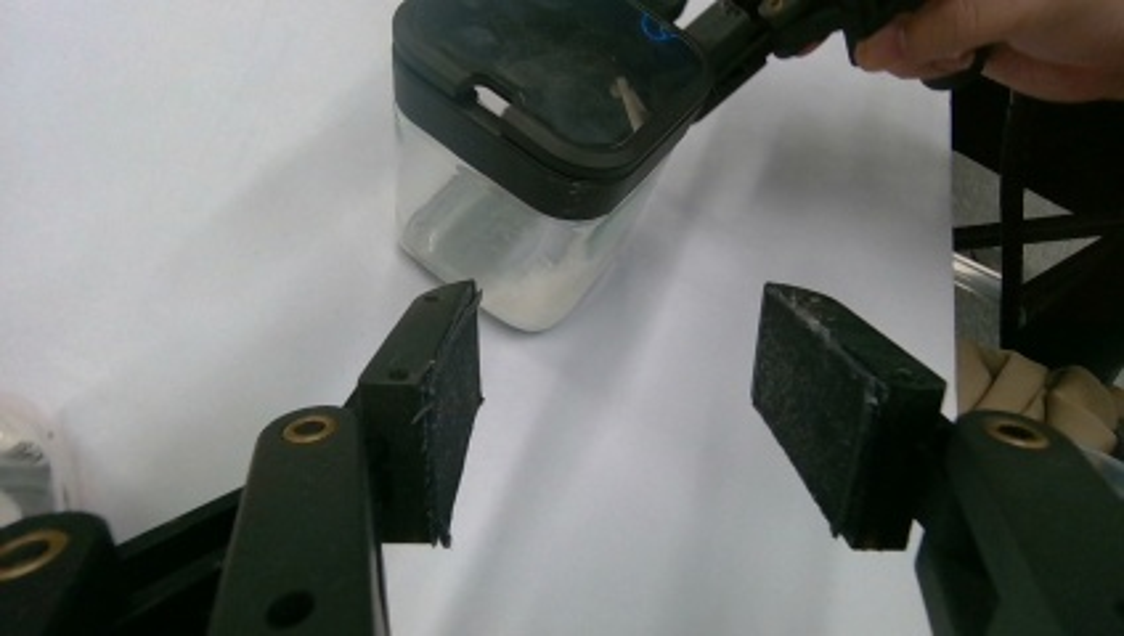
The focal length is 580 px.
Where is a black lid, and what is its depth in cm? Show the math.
Position in the image: (597, 72)
Edges: (404, 109), (695, 109)
Span in the image = 695 - 404 = 291 px
Physical span ~ 7.8 cm
Depth = focal length * physical span / span in the image = 580 * 7.8 / 291 = 15.5 cm
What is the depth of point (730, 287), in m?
0.237
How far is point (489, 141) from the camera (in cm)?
14.5
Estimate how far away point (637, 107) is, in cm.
15.1
